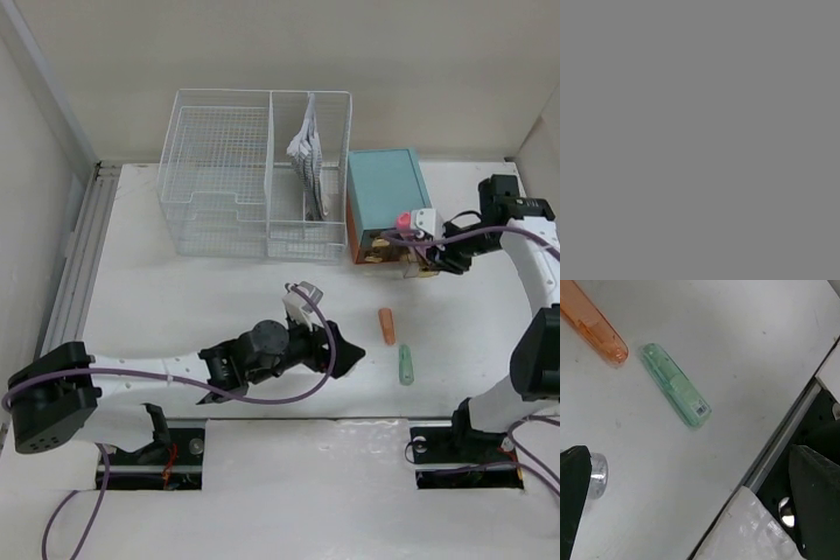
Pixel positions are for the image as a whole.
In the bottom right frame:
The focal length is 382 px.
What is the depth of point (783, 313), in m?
0.50
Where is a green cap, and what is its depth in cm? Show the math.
Position in the image: (676, 383)
Edge pixels: (643, 345), (704, 423)
Size in the image = √((704 - 643)² + (423 - 345)²) = 99 px
True size ≈ 8.9 cm
Distance = focal length · true size / size in the image = 382 · 8.9 / 99 = 34.3 cm
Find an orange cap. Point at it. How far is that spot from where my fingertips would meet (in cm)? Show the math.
Where the fingertips would meet: pixel (686, 453), depth ≈ 14.9 cm
Orange cap: pixel (584, 319), depth ≈ 30.5 cm
Forward = object depth - fingertip depth = 30.5 - 14.9 = 15.6 cm
Right of the fingertips ≈ -8.8 cm
Down from the fingertips ≈ -9.1 cm
Total distance = √(forward² + right² + down²) = √(15.6² + (-8.8)² + (-9.1)²) = 20.1 cm
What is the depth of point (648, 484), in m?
0.30
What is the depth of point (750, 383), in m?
0.42
